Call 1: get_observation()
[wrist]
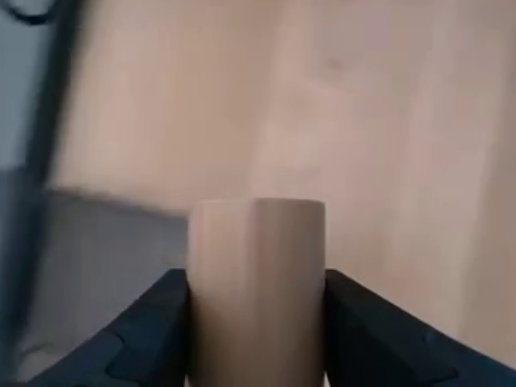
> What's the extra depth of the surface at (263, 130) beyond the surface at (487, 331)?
About 1.7 in further away.
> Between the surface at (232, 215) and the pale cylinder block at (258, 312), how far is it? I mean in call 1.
They're about 0.8 in apart.
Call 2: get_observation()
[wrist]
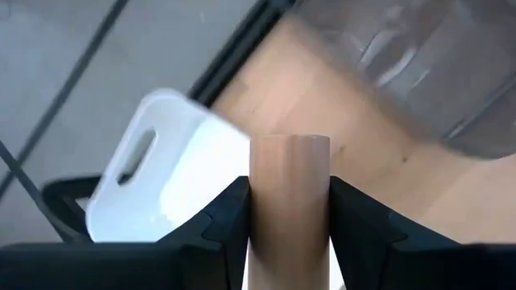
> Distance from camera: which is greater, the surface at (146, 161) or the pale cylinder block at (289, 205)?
Probably the surface at (146, 161).
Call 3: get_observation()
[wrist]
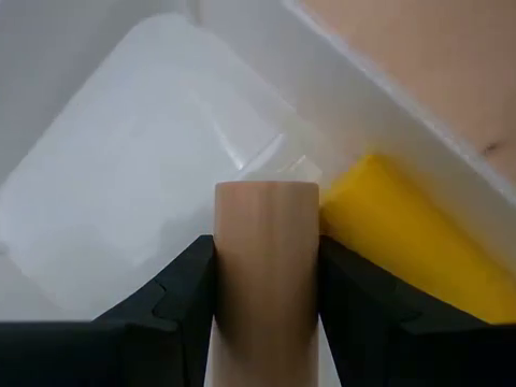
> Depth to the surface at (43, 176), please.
Looks like 5.2 in.
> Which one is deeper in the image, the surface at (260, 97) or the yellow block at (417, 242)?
The surface at (260, 97) is the more distant one.
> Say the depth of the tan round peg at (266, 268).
It's 3.4 in away.
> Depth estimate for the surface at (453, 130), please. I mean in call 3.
Roughly 5.0 in.
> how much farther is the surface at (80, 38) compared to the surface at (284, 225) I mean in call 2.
Around 50.1 in deeper.
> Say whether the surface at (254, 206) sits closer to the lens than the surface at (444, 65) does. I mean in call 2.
Yes
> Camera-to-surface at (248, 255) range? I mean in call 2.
Around 3.7 in.
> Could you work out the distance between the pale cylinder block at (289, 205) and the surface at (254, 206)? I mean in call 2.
Approximately 0.5 in.
